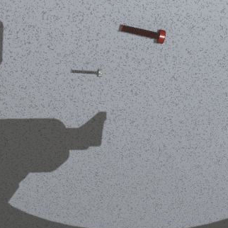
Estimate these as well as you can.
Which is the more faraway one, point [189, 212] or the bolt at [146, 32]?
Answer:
point [189, 212]
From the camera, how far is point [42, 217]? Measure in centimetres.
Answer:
42.2
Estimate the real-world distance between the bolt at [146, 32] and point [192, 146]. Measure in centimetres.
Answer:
13.3
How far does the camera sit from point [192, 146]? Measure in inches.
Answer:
14.6
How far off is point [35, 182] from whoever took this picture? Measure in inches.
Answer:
15.5
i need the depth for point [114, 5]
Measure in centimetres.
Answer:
29.9
